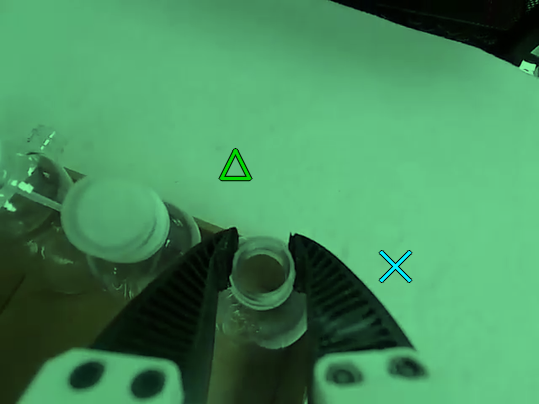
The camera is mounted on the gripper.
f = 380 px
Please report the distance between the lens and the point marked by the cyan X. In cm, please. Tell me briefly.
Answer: Close to 24.6 cm.
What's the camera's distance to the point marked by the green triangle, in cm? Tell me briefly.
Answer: Roughly 26.8 cm.
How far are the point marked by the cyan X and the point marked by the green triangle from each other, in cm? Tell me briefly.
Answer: approx 12.6 cm
